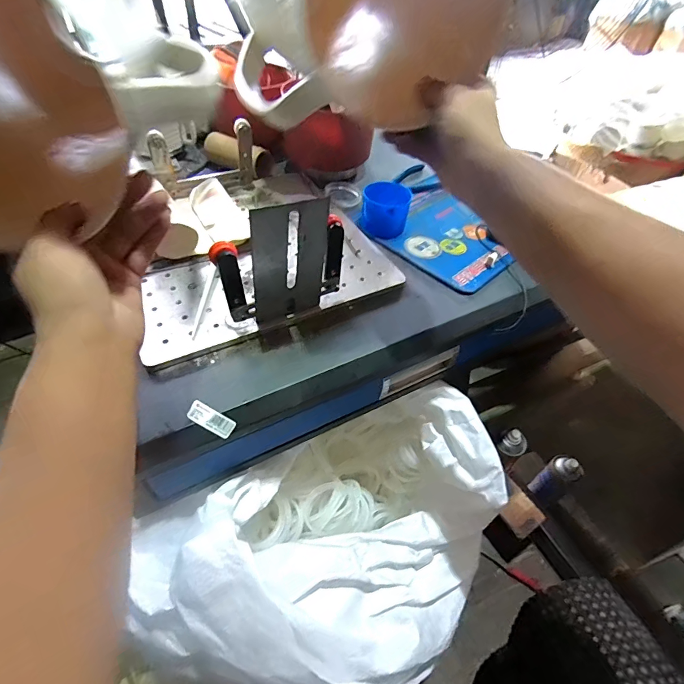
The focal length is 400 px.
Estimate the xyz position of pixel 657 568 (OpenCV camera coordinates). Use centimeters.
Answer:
(69.0, 49.6, 86.3)

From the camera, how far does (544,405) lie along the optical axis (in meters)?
1.065

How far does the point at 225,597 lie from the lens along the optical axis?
0.295 m

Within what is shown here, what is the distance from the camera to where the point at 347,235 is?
1.695 feet

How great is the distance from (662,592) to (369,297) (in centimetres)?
99.0

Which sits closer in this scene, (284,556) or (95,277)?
(95,277)

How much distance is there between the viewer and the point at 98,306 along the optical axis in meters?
0.238

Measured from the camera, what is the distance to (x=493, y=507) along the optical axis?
0.454m

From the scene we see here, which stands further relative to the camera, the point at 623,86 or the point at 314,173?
the point at 623,86

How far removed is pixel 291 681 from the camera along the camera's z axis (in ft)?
0.950

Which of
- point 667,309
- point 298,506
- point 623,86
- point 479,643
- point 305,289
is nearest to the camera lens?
point 667,309

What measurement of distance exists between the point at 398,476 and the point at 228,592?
0.284 metres

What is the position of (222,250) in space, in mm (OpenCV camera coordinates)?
(-104, -80, 344)

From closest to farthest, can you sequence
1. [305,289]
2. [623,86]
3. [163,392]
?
[163,392] < [305,289] < [623,86]

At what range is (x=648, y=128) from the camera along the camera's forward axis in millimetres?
1296

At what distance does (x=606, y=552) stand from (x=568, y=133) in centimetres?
141.7

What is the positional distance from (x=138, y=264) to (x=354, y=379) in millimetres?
210

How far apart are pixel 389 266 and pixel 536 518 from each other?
0.632 m

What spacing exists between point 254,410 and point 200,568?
128 mm

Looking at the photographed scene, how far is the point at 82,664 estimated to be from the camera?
19.4 cm

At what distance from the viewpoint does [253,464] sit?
414 millimetres

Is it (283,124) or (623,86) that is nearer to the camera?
(283,124)

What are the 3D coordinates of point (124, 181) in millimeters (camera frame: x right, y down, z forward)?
(-135, -100, 246)
